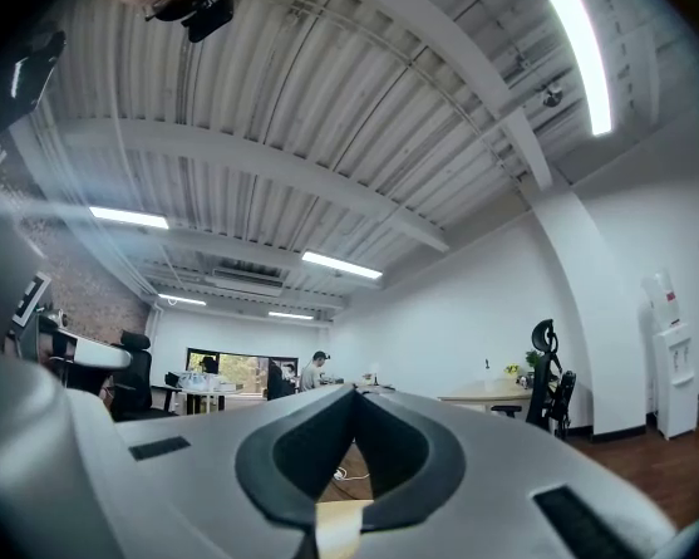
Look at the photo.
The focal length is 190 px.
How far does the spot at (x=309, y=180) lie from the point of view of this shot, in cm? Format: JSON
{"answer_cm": 168.7}
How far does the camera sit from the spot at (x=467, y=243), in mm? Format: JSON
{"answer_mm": 2403}
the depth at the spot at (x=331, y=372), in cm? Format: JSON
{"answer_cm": 507.0}
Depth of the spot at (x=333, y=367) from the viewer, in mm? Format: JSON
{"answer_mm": 5048}
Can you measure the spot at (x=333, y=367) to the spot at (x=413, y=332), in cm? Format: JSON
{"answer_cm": 302.2}
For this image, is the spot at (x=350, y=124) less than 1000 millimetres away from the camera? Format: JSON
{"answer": false}
